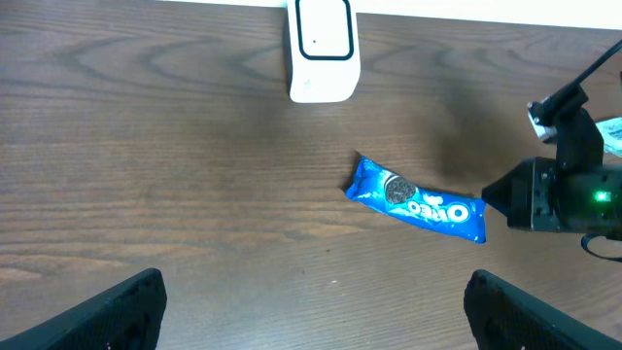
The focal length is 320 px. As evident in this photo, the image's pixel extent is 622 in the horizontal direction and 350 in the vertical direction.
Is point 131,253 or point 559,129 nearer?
point 559,129

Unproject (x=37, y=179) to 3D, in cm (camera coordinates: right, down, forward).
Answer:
(-29.1, 0.4, 32.8)

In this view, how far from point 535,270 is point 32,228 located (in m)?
0.609

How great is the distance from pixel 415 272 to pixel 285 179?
200 mm

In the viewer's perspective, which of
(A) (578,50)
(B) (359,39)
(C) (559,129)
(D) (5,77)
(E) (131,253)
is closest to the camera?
(C) (559,129)

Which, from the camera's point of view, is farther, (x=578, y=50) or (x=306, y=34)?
(x=578, y=50)

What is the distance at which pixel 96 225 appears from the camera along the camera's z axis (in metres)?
0.328

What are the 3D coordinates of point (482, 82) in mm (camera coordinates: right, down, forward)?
(285, -158, 530)

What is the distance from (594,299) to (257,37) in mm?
609

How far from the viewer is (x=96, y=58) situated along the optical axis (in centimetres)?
38.5

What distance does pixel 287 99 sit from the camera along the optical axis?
0.430 meters

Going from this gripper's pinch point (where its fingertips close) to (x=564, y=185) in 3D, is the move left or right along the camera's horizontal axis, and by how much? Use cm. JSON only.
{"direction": "right", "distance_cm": 21.7}

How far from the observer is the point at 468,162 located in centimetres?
46.9

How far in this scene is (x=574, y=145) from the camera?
0.916 ft

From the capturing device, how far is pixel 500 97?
0.528m

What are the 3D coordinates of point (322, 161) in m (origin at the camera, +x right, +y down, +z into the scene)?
(0.011, -0.018, 0.413)

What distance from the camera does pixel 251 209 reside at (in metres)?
0.371

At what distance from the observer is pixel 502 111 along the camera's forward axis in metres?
0.520

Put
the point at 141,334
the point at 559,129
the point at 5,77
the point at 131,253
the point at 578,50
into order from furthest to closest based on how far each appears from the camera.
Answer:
1. the point at 578,50
2. the point at 5,77
3. the point at 131,253
4. the point at 559,129
5. the point at 141,334

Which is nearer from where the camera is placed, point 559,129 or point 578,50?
point 559,129

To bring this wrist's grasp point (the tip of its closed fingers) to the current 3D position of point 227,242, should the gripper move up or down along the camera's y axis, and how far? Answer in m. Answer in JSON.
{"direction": "down", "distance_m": 0.041}

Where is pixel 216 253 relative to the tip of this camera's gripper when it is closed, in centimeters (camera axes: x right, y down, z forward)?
(-10.7, 5.2, 25.2)

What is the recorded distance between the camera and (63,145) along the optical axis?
0.345 m

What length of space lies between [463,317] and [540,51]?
523 mm

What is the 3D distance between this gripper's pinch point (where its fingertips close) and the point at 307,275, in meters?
0.279

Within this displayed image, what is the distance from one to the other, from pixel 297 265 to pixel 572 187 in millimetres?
273

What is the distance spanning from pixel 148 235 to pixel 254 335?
155 millimetres
